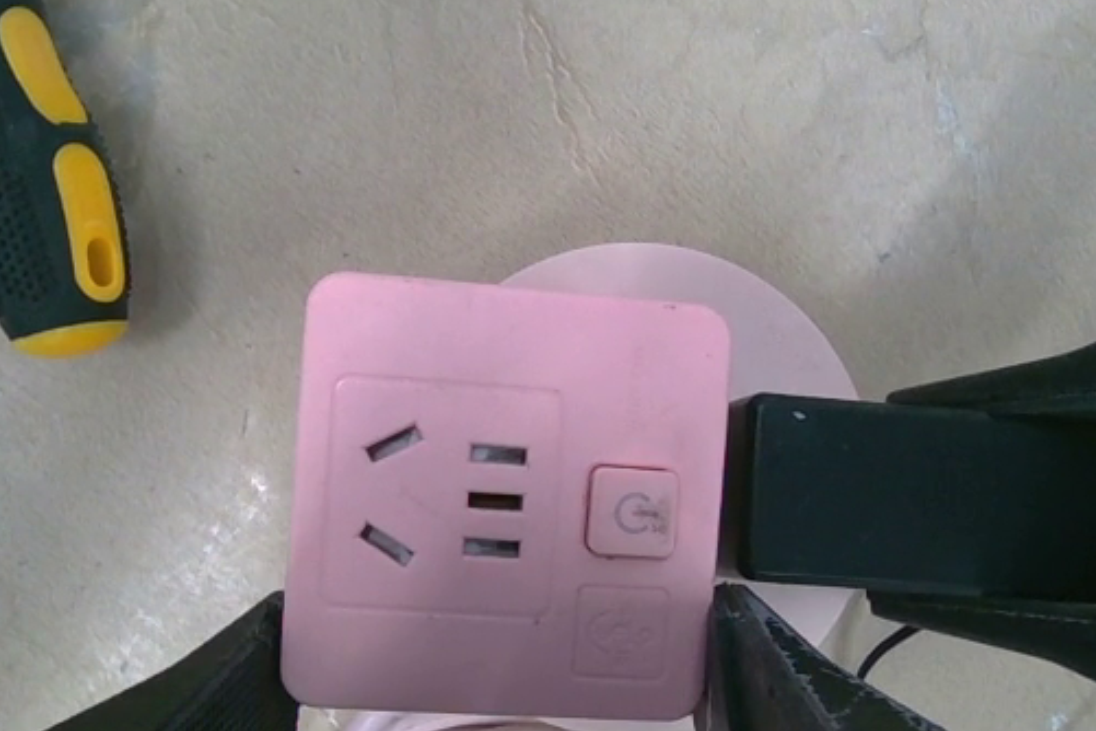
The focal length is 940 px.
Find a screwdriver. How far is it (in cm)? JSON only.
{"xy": [16, 143], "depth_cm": 16.4}
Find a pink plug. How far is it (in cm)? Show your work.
Position in the image: (510, 416)
Opposite edges: (297, 487), (718, 517)
Size in the image = √((718 - 297)² + (517 - 487)²) = 422 px
True size ≈ 5.7 cm
Distance = focal length × true size / size in the image = 940 × 5.7 / 422 = 12.7 cm
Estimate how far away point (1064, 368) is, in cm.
14.5
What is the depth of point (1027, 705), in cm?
25.6
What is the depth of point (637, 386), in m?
0.128
